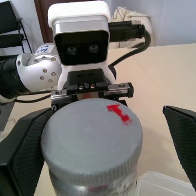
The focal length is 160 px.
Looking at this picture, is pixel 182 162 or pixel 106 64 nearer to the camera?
pixel 182 162

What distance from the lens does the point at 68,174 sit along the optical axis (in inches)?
2.43

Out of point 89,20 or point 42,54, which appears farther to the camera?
point 42,54

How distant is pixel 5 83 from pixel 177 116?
21.6cm

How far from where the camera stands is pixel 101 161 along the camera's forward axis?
0.206 ft

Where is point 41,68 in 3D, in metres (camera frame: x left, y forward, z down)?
(0.073, 0.208, -0.038)

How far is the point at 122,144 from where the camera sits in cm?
6.8

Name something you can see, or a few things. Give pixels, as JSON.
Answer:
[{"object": "box", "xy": [165, 184]}]

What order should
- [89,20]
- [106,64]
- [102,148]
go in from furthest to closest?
[106,64]
[89,20]
[102,148]

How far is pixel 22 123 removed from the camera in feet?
0.235

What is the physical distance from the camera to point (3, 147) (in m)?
0.060

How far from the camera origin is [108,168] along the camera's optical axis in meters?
0.061

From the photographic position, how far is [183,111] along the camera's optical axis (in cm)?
8.5

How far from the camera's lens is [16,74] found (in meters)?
0.213

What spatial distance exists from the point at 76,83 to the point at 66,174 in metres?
0.088

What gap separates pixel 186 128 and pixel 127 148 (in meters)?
0.034

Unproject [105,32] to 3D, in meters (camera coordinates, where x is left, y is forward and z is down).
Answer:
(-0.005, 0.116, -0.047)

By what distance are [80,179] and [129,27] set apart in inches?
4.70
